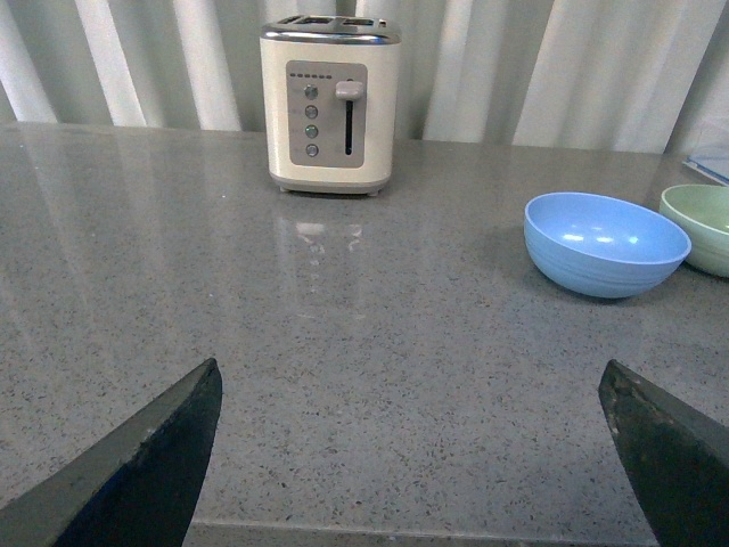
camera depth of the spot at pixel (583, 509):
22 centimetres
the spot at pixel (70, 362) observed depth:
30 centimetres
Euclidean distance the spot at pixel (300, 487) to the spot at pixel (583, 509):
14 centimetres
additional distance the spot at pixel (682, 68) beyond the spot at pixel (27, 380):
42 centimetres
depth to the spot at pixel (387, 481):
23 centimetres
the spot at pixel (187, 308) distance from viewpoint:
36 centimetres
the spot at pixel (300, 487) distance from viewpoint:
23 centimetres
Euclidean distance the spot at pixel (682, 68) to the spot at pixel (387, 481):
80 centimetres
